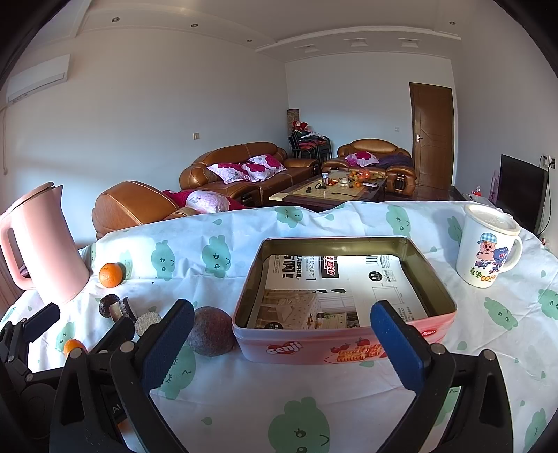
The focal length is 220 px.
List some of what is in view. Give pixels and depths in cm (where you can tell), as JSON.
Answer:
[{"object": "white cartoon mug", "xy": [487, 254]}, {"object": "dark round fruit", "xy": [211, 335], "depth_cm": 16.2}, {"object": "pink tin", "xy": [432, 279], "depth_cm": 18.6}]

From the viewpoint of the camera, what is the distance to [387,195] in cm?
295.2

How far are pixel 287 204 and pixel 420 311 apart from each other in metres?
1.52

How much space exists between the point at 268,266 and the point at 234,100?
3532 millimetres

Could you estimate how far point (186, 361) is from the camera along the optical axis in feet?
0.55

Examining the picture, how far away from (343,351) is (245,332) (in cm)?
8.0

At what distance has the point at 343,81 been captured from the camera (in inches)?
131.02

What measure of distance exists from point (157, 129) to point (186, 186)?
834mm

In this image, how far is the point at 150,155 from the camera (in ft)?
6.65

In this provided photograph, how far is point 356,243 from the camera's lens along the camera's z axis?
272mm

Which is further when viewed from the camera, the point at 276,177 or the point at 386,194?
the point at 386,194

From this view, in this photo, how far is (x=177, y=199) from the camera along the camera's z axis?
134.2 cm

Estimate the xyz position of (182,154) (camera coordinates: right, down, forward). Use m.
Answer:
(-1.281, -1.104, 2.399)

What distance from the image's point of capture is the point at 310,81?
3.62 meters

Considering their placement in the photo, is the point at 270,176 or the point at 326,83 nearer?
the point at 270,176

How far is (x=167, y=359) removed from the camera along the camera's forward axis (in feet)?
0.23

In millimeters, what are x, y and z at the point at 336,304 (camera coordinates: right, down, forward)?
(62, 72, 227)

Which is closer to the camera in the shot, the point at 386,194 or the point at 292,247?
the point at 292,247
